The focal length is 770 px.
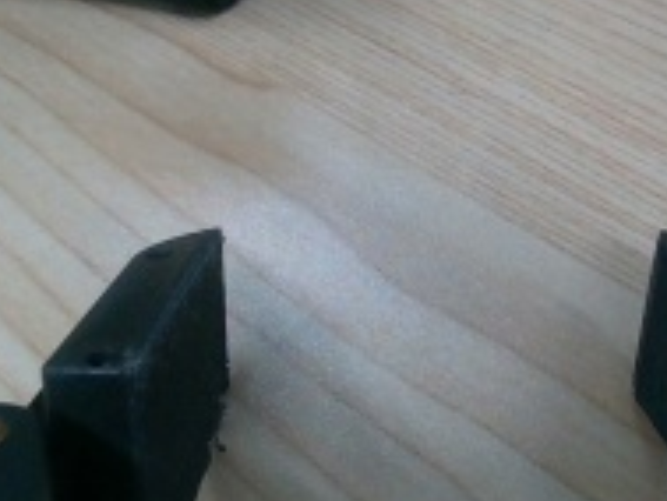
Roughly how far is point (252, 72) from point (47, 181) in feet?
0.128

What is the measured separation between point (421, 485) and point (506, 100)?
2.63 inches

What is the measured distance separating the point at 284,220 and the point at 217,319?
3.3cm

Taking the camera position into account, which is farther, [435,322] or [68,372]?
[435,322]

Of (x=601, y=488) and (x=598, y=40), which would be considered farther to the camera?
(x=598, y=40)

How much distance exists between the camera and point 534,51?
0.135m

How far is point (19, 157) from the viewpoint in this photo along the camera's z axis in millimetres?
127

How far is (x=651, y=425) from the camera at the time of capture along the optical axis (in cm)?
10.0

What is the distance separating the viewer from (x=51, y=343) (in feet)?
0.359

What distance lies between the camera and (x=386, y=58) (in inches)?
5.33

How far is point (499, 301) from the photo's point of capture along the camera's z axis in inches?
4.34

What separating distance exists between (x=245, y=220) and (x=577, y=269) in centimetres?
5.1

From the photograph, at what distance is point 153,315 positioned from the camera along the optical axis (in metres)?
0.073

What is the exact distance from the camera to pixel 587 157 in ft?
0.404

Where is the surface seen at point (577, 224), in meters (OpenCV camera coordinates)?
(0.038, -0.004, 0.117)

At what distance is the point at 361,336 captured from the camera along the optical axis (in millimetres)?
108

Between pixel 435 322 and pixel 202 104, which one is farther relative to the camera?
pixel 202 104

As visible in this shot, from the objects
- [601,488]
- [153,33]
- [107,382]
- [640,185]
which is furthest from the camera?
[153,33]

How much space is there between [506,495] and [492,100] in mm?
66

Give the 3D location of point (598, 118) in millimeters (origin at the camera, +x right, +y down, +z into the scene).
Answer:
(44, -22, 127)

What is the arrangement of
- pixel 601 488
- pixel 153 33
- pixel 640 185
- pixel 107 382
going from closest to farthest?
pixel 107 382
pixel 601 488
pixel 640 185
pixel 153 33

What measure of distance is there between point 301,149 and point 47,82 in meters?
0.047

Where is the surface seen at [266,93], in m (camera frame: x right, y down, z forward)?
(-0.011, -0.027, 0.132)
